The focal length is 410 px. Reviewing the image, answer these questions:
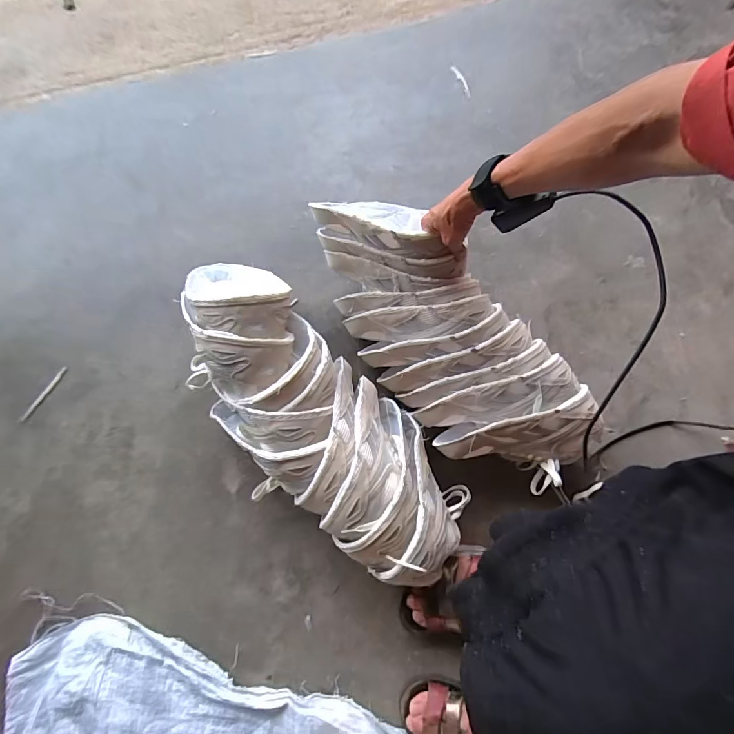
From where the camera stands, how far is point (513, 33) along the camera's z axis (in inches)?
36.43

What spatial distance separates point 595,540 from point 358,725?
502mm

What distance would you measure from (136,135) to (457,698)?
3.838ft

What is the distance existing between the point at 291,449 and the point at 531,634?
1.215ft

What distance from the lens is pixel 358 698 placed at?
1.957 feet

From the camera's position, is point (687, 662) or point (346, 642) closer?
point (687, 662)

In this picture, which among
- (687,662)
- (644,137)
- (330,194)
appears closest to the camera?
(687,662)

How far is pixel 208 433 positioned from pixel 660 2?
1.35m

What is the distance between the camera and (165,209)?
822mm

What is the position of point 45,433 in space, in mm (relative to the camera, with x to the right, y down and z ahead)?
(-555, 115, 699)

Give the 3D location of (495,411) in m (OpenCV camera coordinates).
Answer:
(0.190, 0.066, 0.601)

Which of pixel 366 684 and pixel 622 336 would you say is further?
pixel 622 336

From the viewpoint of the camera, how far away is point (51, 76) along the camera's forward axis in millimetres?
926

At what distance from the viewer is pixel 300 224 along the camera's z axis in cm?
82.3

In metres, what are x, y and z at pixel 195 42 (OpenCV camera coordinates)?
(-0.404, -0.762, 0.953)

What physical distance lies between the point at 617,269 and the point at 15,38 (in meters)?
1.45

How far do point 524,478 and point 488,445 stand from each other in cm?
12.0

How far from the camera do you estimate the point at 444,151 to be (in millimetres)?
859

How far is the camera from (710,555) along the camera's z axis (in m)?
0.22

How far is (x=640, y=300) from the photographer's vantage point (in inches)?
29.57

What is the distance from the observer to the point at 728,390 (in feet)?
2.37

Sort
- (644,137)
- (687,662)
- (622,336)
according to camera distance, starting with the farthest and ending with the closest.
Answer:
(622,336) > (644,137) > (687,662)

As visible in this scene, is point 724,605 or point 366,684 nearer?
point 724,605
